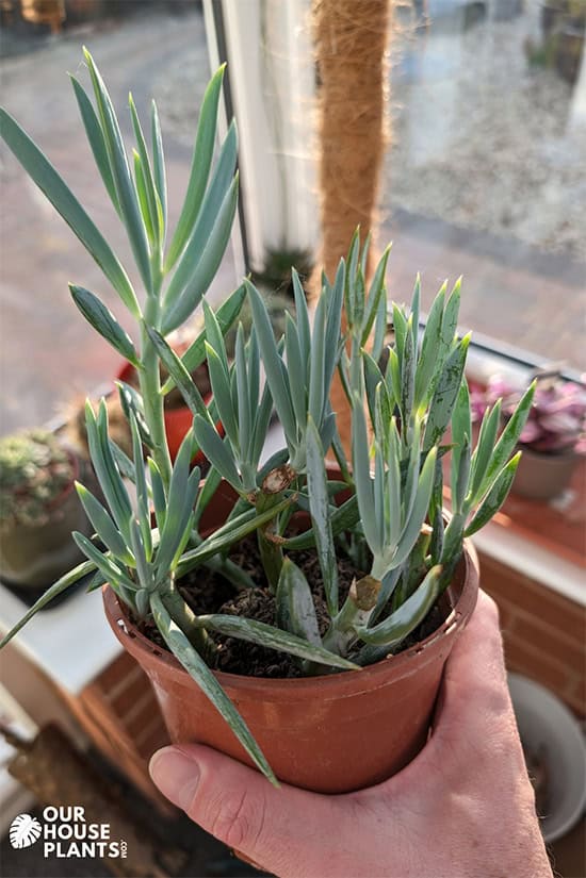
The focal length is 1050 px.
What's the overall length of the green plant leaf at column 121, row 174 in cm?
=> Best guess, 7.8 cm.
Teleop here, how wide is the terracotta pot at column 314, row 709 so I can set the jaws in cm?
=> It measures about 11.5 cm.
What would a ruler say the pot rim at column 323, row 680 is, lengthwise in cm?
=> Approximately 11.9 cm.
